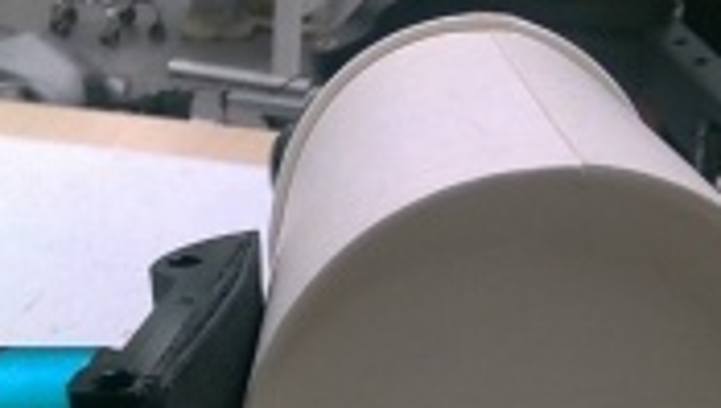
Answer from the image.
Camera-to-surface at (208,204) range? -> 47.9 cm.
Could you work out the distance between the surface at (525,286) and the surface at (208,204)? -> 41.1 cm.
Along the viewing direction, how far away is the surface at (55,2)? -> 354.1 cm.
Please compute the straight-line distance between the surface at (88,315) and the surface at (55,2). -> 343.1 cm.
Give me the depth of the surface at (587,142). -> 8.3 cm.
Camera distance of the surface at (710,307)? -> 7.9 cm.
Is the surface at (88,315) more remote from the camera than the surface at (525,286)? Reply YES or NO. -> YES.
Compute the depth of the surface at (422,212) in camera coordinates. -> 7.7 cm.
